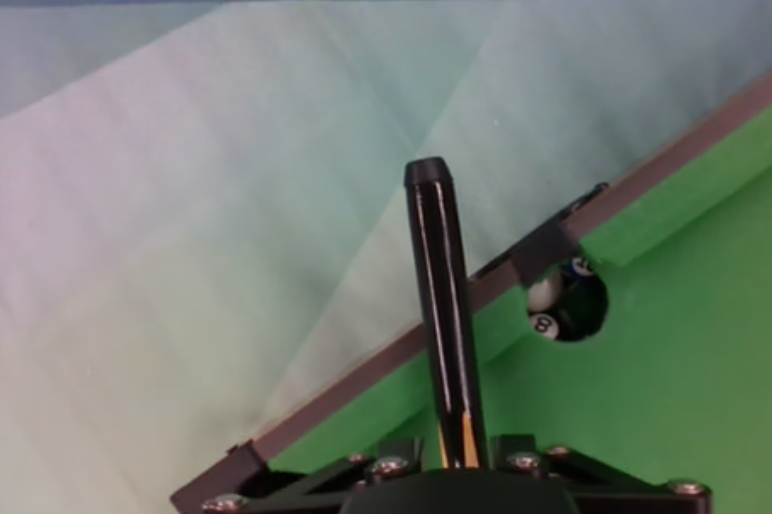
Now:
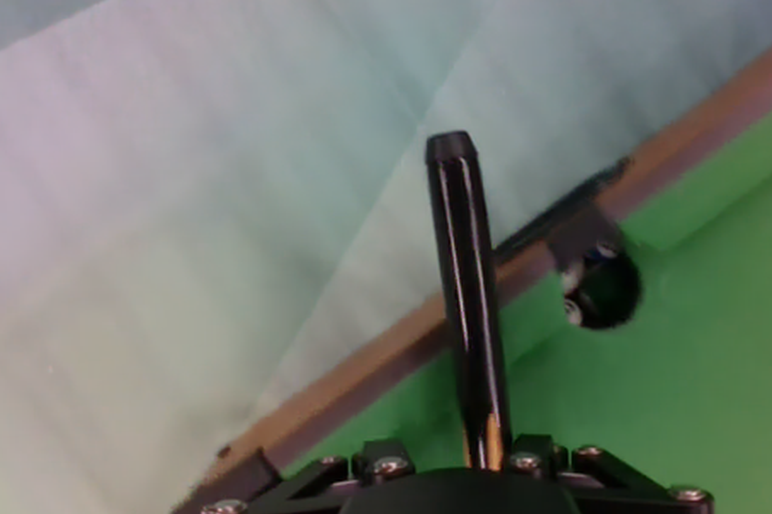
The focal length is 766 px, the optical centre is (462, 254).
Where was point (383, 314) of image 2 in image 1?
[381, 326]
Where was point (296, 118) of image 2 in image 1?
[306, 146]
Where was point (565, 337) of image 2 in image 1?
[534, 347]
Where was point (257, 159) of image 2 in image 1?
[270, 183]
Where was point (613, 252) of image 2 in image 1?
[587, 271]
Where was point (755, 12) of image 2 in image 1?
[739, 44]
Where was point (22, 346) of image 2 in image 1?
[64, 348]
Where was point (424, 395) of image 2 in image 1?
[397, 397]
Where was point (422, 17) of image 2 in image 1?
[420, 54]
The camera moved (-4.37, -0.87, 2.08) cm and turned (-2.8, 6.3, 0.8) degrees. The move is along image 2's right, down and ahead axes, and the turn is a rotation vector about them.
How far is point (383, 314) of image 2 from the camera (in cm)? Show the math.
Same point in image 1: (381, 326)
Lens distortion: small
Corrected for the turn = (381, 326) rotated by (2.8, -6.3, -0.8) degrees = (296, 291)
Shift in x = 296 - 383 = -87 px
Pixels from centre = 296 - 462 = -166 px
Depth = (focal length * move right - pixels from centre * move ahead) / shift = (766 * (-4.37) - (-166) * 2.08) / (-87) = (-3347.42 - (-345.28)) / (-87) = -3002.14 / (-87) = 34.5 cm
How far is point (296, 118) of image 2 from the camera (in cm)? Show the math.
Same point in image 1: (306, 146)
Lens distortion: small
Corrected for the turn = (306, 146) rotated by (2.8, -6.3, -0.8) degrees = (212, 107)
Shift in x = 212 - 296 = -84 px
Pixels from centre = 212 - 462 = -250 px
Depth = (focal length * move right - pixels from centre * move ahead) / shift = (766 * (-4.37) - (-250) * 2.08) / (-84) = (-3347.42 - (-520)) / (-84) = -2827.42 / (-84) = 33.7 cm
